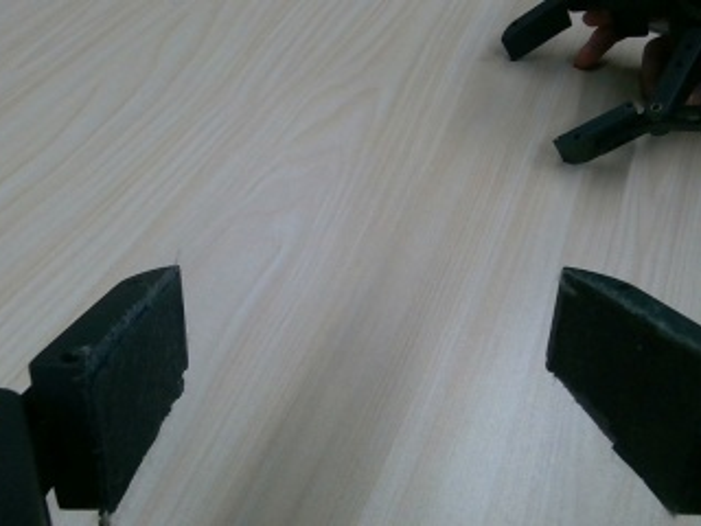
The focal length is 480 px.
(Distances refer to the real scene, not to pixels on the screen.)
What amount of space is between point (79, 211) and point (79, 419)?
0.188m

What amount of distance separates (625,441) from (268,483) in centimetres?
13.1

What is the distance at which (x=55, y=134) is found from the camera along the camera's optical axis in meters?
0.241

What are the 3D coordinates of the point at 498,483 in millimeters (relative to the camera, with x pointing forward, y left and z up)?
(186, -57, -85)

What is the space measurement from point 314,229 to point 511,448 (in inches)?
5.07

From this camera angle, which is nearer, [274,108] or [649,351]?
[649,351]

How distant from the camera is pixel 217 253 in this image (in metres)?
0.219

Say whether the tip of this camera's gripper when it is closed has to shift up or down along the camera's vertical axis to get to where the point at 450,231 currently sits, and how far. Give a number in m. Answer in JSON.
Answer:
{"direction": "up", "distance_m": 0.024}

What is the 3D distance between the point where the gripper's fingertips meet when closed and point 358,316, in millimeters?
100

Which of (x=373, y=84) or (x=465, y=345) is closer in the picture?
(x=465, y=345)

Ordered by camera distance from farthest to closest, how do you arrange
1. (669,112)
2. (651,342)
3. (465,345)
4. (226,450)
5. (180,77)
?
(180,77), (669,112), (465,345), (226,450), (651,342)

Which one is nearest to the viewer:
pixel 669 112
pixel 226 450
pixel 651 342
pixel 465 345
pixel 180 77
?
pixel 651 342

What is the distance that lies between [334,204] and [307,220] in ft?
0.055

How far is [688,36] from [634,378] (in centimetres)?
24.2

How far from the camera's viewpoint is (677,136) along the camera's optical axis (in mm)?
303

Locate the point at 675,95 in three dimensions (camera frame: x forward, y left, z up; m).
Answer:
(0.238, -0.158, 0.082)

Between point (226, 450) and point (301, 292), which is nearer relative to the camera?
point (226, 450)

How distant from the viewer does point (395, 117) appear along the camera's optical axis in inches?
11.08

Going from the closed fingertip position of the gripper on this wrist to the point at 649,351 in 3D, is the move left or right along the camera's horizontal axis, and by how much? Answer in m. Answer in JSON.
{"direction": "right", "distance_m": 0.042}

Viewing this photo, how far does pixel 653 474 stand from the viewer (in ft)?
0.244

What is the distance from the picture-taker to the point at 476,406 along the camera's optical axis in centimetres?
20.0

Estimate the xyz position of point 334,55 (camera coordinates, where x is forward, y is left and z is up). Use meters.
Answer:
(0.304, 0.011, 0.133)

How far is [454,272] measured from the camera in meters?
0.232

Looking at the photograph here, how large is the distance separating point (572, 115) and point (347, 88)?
0.142m

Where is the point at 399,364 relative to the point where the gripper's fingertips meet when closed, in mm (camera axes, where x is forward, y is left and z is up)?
(90, -17, -36)

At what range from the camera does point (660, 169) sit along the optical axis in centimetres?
28.6

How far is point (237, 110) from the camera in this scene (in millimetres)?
267
